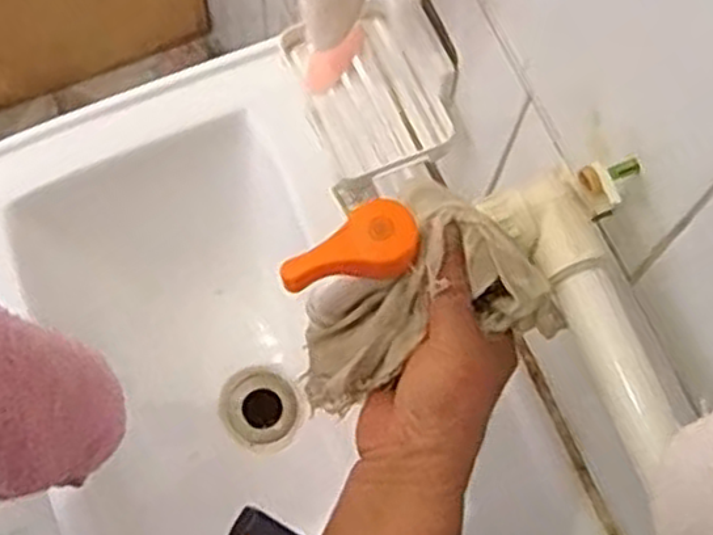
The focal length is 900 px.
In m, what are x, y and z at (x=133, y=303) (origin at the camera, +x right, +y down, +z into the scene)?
(-0.185, 0.030, 0.737)

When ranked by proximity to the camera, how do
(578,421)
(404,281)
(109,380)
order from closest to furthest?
1. (404,281)
2. (109,380)
3. (578,421)

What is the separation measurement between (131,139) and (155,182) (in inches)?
1.50

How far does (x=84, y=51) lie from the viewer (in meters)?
1.517

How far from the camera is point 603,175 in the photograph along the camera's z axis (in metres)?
0.414

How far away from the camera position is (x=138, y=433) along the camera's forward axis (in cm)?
73.5

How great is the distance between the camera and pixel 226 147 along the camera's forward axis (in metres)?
0.726

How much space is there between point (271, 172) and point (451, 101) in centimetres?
19.1

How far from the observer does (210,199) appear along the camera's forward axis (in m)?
0.737

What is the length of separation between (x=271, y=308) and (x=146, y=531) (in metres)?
0.211

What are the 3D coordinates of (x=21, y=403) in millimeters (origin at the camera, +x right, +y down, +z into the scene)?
(-154, 62, 402)

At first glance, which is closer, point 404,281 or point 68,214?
point 404,281

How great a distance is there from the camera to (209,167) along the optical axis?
28.72 inches

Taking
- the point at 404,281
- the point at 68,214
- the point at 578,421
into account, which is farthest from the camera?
the point at 68,214

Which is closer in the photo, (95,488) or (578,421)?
(578,421)

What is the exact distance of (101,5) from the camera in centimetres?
145.9

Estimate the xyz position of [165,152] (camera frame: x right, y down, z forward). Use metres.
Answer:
(-0.152, -0.090, 0.720)

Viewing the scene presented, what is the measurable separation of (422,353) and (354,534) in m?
0.087

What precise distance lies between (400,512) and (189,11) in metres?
1.247

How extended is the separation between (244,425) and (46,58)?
99.8 centimetres

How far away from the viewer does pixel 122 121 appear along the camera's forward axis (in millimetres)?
711

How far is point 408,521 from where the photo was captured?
1.278ft

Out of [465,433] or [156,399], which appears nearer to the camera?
[465,433]
